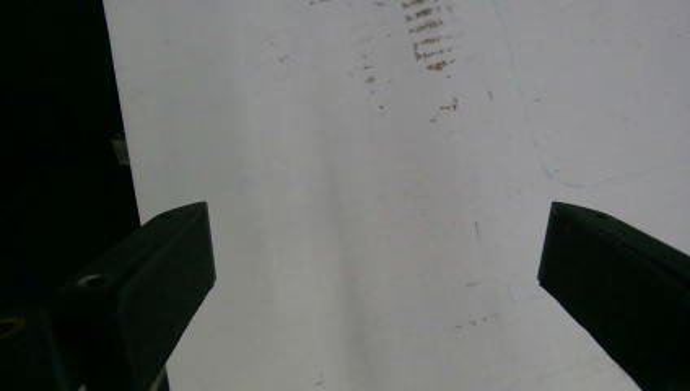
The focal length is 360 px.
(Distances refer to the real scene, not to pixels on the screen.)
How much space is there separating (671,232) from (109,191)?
1.758ft

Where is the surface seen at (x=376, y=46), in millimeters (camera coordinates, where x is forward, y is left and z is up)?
(274, -25, 115)

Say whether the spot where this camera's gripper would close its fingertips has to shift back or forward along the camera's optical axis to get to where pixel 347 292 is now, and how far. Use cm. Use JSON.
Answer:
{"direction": "forward", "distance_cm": 14.2}

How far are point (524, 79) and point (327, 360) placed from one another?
26.3 cm

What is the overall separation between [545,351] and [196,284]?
0.27 metres

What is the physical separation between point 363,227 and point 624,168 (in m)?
0.21

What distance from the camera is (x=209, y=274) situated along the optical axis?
94 millimetres

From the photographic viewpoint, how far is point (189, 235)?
0.272ft

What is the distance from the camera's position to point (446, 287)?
0.26 metres

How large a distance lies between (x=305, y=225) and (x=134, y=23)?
198 mm

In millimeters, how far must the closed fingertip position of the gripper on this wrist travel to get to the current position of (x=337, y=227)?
148

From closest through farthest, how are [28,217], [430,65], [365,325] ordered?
[365,325] < [430,65] < [28,217]

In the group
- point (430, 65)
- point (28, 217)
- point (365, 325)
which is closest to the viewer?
point (365, 325)

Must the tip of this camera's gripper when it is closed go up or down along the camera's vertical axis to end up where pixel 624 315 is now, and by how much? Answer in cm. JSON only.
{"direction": "down", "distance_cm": 1.8}

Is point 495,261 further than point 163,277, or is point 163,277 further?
point 495,261

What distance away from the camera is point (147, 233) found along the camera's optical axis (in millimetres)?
78

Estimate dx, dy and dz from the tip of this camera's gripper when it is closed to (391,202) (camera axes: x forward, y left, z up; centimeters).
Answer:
(15.1, -2.6, 0.1)

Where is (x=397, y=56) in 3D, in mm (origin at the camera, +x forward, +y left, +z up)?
(275, -42, 108)

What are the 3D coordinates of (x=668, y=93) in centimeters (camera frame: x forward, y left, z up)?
(28.8, -26.5, 8.3)

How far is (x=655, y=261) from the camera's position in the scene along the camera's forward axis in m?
0.07

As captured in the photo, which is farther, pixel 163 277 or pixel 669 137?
pixel 669 137

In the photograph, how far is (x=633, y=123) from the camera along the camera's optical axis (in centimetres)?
28.3

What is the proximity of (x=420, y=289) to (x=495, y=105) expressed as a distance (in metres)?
0.15

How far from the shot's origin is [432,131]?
271mm

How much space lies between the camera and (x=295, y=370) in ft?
0.81

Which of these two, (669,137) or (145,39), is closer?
(145,39)

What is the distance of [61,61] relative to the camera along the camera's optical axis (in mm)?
387
